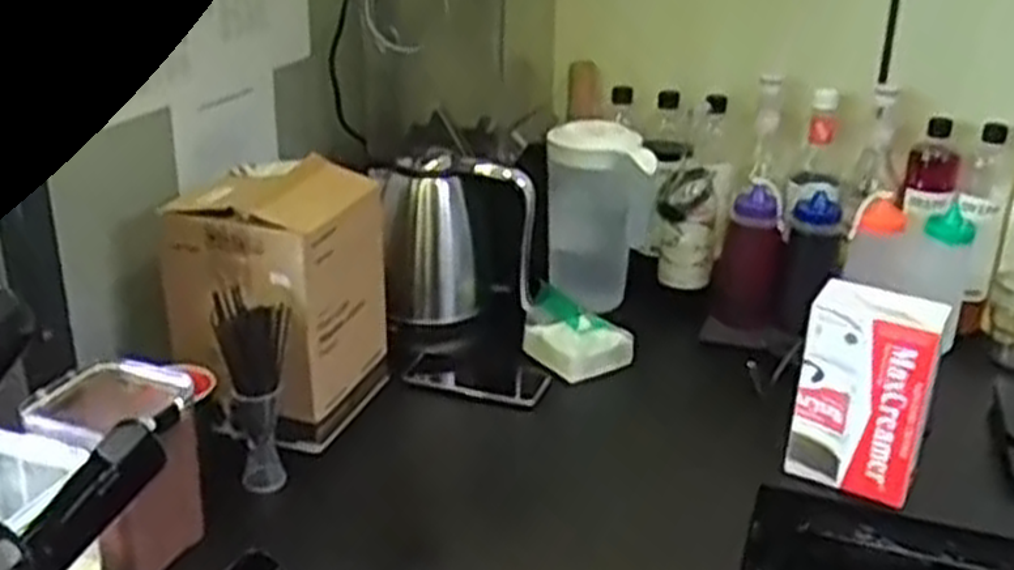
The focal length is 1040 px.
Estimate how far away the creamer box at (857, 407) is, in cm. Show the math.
Edge pixels: (888, 290), (841, 491)
Actual size ≈ 20.3 cm
Size in the image = √((888 − 841)² + (491 − 290)²) = 206 px
Distance from the camera = focal length × actual size ÷ size in the image = 1040 × 20.3 ÷ 206 = 102.5 cm
